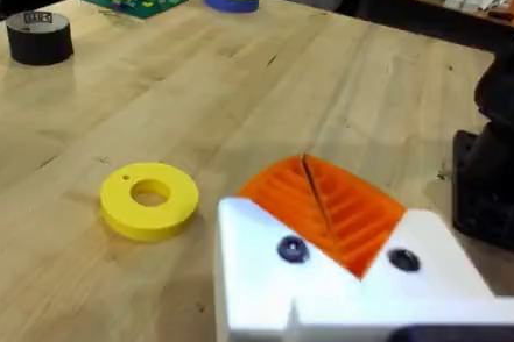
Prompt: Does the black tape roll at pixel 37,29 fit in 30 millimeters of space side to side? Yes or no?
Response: no

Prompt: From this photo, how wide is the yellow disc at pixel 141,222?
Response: 86 millimeters

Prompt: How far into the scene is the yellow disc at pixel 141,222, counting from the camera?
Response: 358 millimeters

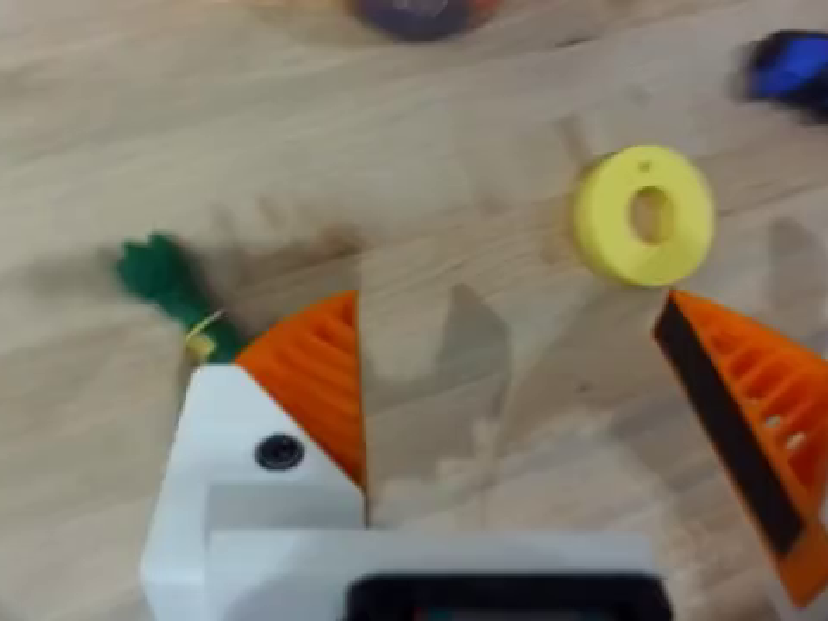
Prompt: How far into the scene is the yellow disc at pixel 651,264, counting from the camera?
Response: 404 millimeters

